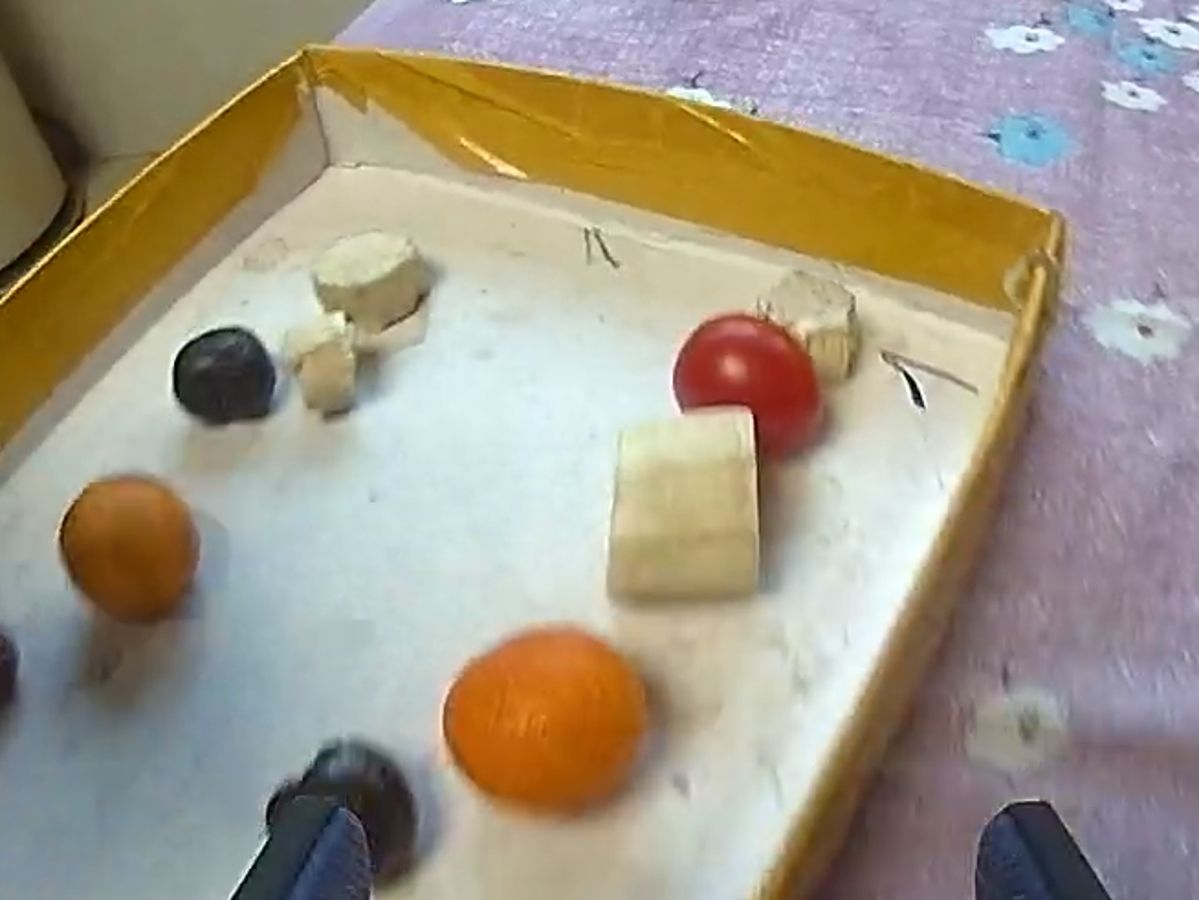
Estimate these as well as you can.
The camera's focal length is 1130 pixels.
Estimate the orange fruit at (552, 710)'s real width, not how big it looks in the image.
A) 0.034 meters B) 0.074 meters
Answer:
A)
So which is further, the orange fruit at (552, 710) or the red fruit at (736, 363)?
A) the red fruit B) the orange fruit
Answer:
A)
